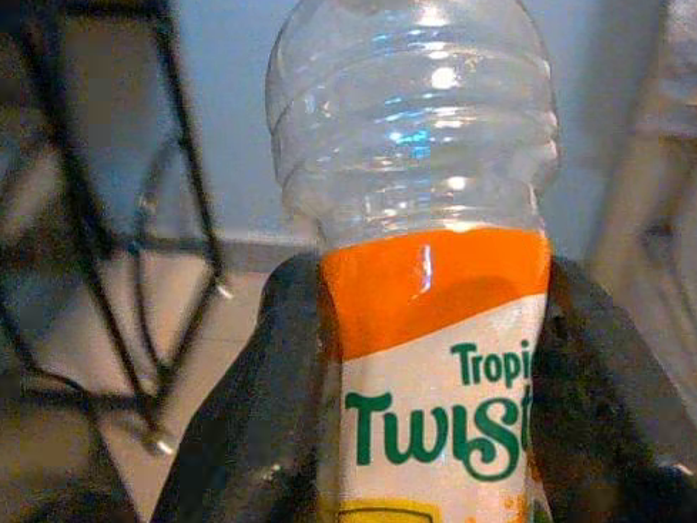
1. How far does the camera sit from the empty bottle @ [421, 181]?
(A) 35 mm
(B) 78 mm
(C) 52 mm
(B)
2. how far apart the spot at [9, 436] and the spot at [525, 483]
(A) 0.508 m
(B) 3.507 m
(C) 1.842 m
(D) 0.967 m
(D)
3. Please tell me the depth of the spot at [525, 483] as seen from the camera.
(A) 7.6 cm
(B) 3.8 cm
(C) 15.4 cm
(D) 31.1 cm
(A)
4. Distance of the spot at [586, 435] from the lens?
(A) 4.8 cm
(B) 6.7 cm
(B)
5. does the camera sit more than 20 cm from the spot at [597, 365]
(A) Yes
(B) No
(B)
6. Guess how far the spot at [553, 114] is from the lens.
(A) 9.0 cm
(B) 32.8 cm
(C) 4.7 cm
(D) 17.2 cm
(A)
